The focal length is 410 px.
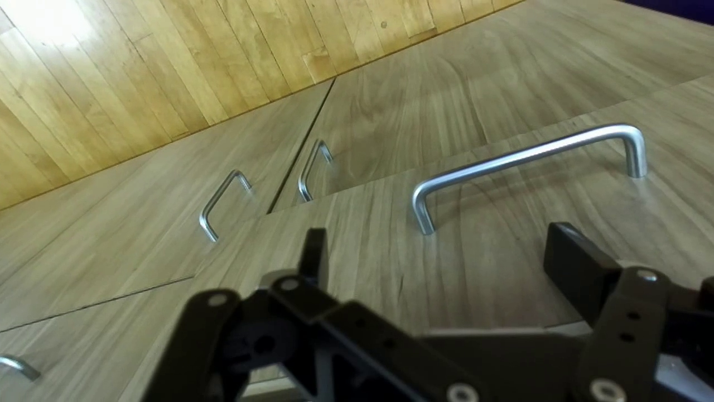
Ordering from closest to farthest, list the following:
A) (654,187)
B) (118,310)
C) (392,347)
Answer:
(392,347)
(654,187)
(118,310)

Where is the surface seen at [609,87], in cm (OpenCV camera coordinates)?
(21.6, -9.4, 35.3)

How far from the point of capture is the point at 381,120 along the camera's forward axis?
1.669 feet

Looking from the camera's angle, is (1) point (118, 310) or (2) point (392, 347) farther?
(1) point (118, 310)

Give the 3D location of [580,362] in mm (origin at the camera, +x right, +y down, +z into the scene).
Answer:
(40, 31, 75)

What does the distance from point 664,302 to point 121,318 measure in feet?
1.236

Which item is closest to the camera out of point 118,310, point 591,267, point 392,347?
point 392,347

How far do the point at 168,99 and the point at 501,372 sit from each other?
1055mm

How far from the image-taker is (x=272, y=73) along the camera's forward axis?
3.012 ft

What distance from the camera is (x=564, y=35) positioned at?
1.675 ft

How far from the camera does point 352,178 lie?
0.401m

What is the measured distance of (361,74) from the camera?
77.2 centimetres

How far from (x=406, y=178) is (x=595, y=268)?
16.2 centimetres

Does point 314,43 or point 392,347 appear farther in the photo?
point 314,43

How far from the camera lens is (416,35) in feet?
2.868

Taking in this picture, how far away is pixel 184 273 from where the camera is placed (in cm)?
36.4

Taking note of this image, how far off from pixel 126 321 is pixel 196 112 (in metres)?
0.748

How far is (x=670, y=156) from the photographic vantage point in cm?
19.4

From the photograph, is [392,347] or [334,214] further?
[334,214]

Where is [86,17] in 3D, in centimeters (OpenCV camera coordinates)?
(-60.7, -39.5, 90.2)

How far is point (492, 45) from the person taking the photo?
603 millimetres

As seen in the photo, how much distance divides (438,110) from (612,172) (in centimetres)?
28.1

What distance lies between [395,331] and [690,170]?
17.4cm
